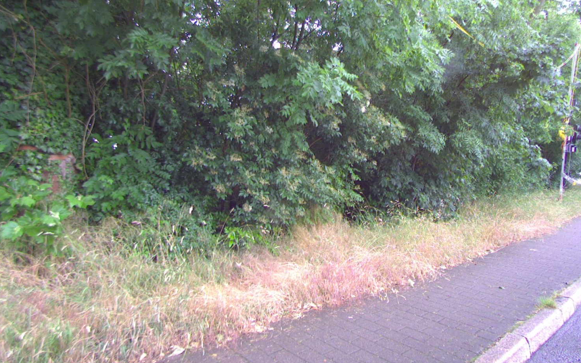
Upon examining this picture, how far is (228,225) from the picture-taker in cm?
525

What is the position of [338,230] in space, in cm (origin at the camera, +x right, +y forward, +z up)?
(83, 680, -82)

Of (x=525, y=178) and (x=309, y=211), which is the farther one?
(x=525, y=178)

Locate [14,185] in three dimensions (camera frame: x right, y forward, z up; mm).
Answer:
(-2470, 3452, -33)

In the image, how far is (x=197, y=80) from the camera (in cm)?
535

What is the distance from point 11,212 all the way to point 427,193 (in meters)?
7.68

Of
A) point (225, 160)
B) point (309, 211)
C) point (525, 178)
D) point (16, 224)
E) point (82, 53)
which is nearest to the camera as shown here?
point (16, 224)

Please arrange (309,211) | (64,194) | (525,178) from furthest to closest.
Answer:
(525,178) → (309,211) → (64,194)

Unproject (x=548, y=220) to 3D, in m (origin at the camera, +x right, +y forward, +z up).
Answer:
(6.32, 9.66, -0.92)

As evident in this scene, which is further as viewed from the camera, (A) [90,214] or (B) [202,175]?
(B) [202,175]

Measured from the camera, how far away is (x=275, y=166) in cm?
542

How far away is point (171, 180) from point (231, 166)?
0.79 m

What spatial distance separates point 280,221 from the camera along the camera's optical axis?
628 cm

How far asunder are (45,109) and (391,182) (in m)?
5.91

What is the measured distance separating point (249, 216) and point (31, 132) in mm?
2488

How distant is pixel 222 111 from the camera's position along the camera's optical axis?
465 centimetres

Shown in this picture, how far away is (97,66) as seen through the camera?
3516 millimetres

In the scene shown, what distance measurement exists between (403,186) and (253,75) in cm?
487

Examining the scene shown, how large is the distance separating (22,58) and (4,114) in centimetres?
53

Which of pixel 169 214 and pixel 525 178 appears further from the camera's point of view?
pixel 525 178

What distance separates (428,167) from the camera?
924 cm

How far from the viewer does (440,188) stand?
343 inches

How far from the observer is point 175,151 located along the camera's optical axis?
15.9 ft
